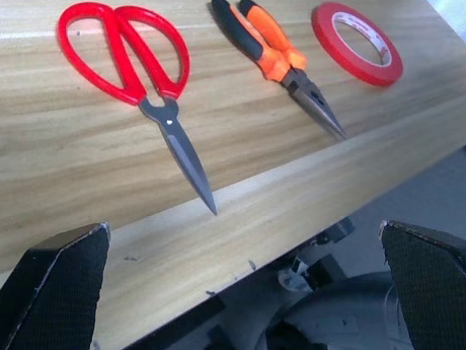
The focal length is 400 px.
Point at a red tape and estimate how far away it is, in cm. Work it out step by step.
Position in the image: (329, 12)
Edge pixels: (319, 6), (394, 81)
Size in pixels = √((394 − 319)² + (81 − 6)²) = 106 px
Real size ≈ 11.5 cm
Depth = focal length × real size / size in pixels = 400 × 11.5 / 106 = 43.4 cm
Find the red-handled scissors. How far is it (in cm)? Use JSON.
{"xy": [115, 19], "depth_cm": 27.6}
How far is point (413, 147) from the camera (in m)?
0.391
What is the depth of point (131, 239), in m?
0.212
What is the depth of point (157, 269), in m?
0.211
